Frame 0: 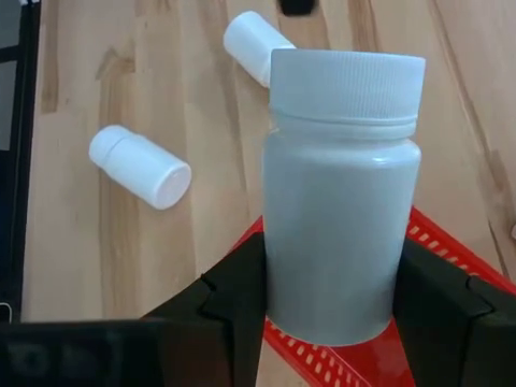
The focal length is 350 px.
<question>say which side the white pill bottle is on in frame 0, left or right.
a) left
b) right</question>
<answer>b)</answer>
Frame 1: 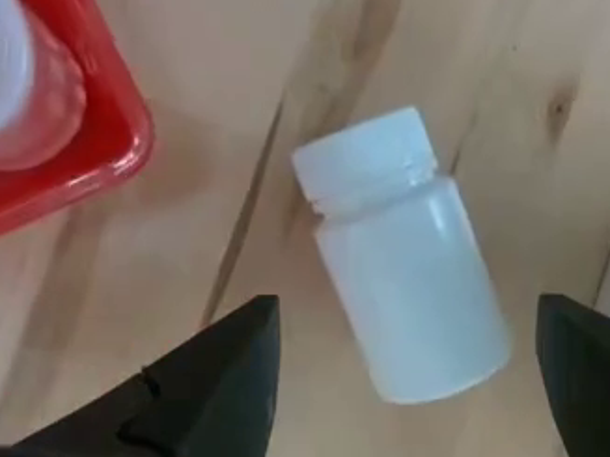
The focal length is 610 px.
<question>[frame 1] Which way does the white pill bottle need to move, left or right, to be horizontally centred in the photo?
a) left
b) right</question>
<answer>a)</answer>
